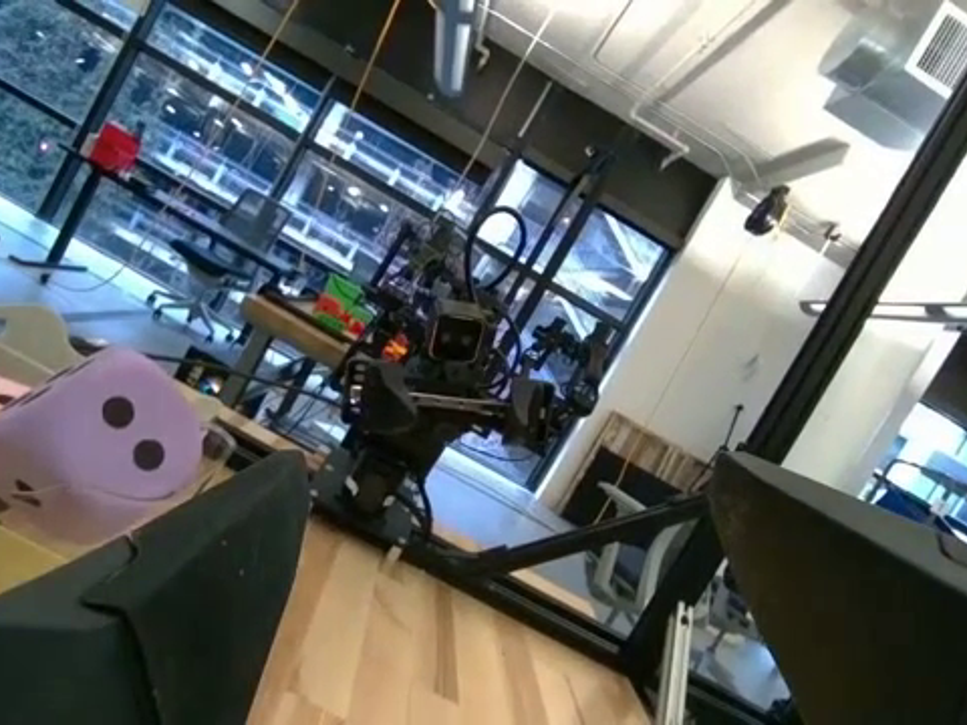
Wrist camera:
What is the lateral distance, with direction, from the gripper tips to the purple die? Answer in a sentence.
Centering the tool tip on the purple die calls for a sideways translation of 195 mm to the left.
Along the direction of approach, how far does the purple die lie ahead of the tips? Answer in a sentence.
The forward offset of the purple die from the gripper's fingertips along the gripper's axis is 189 mm.
